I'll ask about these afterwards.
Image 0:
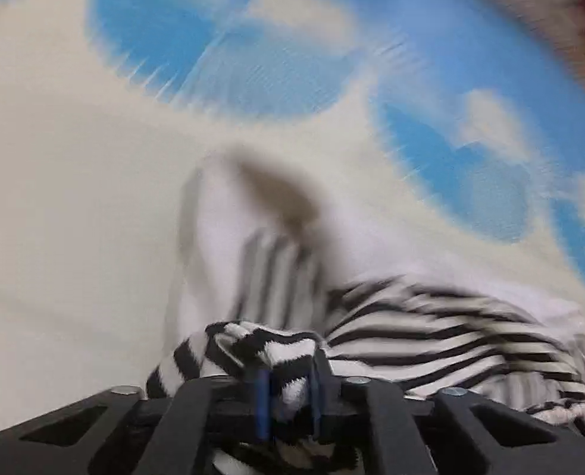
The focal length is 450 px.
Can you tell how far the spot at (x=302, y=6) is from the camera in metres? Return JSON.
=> {"value_m": 0.463}
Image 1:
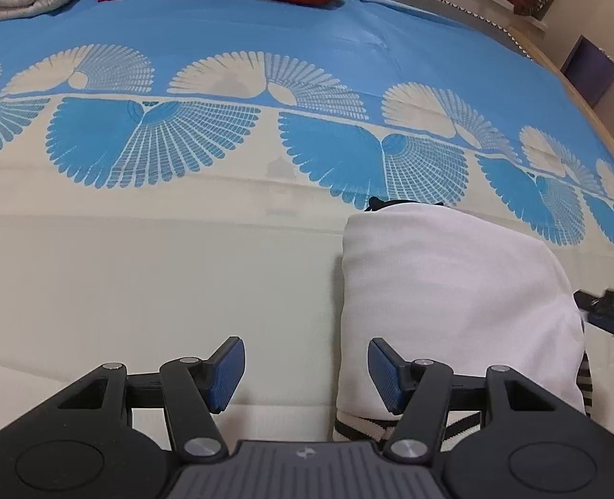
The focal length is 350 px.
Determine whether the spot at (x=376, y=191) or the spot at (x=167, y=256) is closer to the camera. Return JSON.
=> {"value": "spot at (x=167, y=256)"}
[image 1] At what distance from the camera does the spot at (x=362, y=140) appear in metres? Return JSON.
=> {"value_m": 0.425}
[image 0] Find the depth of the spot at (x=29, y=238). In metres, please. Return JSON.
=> {"value_m": 0.212}
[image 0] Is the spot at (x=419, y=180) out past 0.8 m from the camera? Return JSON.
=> {"value": false}
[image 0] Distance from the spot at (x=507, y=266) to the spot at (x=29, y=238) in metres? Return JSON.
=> {"value_m": 0.416}
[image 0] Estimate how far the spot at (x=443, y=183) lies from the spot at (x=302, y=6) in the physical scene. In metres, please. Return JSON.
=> {"value_m": 0.258}
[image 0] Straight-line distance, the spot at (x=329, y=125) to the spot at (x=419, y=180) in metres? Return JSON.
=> {"value_m": 0.103}
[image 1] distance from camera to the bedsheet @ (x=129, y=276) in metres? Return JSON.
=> {"value_m": 0.265}
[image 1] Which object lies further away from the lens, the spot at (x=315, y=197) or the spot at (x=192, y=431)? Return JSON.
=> {"value": "spot at (x=315, y=197)"}
